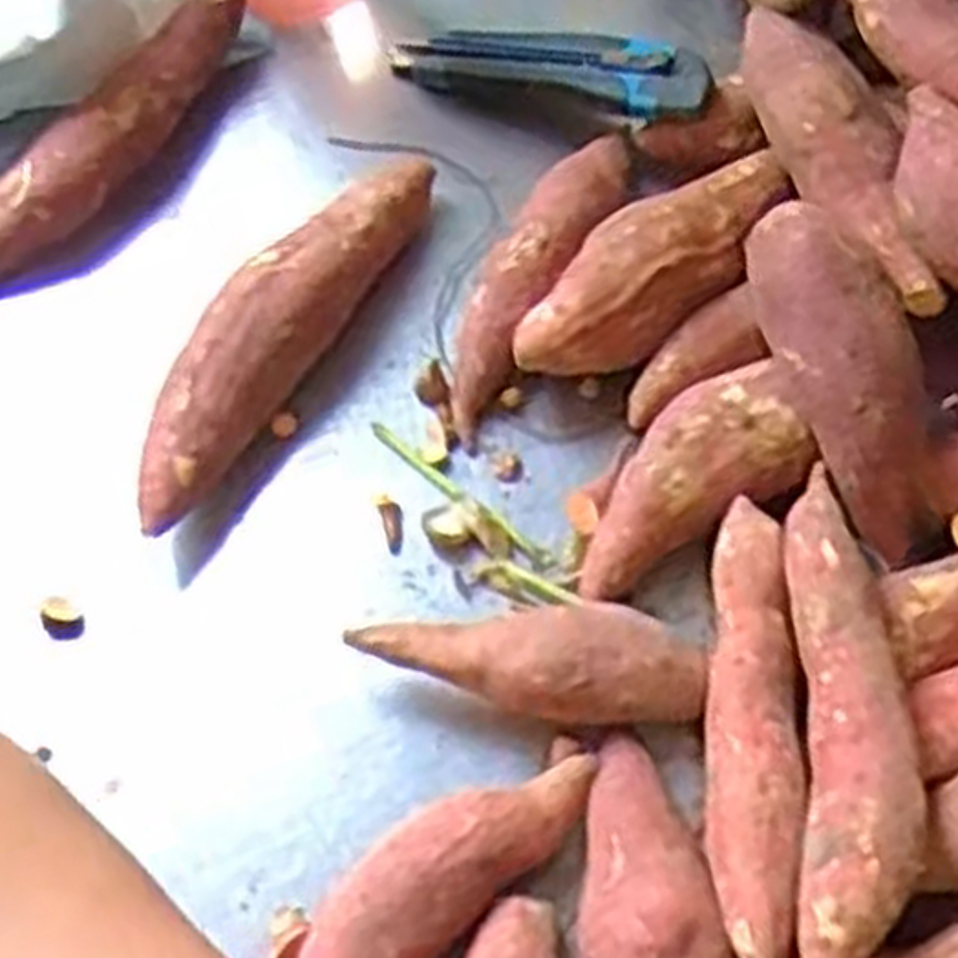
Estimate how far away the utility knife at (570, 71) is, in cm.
65.4
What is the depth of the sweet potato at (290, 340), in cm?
57.0
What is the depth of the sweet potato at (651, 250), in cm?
58.9
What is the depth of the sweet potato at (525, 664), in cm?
50.3
